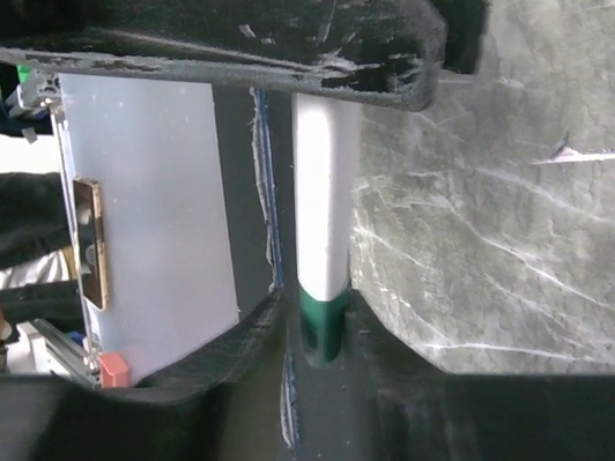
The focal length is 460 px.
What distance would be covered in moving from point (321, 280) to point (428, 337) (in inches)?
5.36

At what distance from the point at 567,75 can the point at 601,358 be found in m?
0.108

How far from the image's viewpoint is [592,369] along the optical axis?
16.9 centimetres

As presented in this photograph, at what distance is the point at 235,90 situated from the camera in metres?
0.314

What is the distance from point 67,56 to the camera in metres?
0.082

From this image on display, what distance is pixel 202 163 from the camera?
36.0 centimetres

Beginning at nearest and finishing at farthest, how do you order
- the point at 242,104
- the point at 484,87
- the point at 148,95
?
the point at 484,87 < the point at 242,104 < the point at 148,95

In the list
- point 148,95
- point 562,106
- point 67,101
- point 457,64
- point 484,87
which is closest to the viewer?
point 457,64

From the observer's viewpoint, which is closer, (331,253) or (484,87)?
(331,253)

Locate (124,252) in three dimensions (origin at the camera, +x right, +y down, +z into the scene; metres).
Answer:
(-0.207, 0.025, 0.523)

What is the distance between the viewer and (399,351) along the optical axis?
90mm

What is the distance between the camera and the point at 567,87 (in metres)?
0.164

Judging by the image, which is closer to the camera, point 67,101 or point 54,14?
point 54,14

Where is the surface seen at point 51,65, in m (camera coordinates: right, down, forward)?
(-0.045, -0.029, 0.083)

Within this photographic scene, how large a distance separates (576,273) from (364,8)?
0.148 m

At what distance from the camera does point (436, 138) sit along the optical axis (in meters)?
0.208

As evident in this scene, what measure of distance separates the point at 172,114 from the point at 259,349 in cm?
33.2

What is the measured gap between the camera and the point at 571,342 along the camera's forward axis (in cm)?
17.3

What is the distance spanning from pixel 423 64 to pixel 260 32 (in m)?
0.027

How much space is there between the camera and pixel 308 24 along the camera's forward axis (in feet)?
0.238

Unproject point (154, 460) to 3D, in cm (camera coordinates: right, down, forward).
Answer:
(-1.7, 2.6, 5.0)

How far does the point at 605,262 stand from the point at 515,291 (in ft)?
0.124

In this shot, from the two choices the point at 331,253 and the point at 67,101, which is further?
the point at 67,101
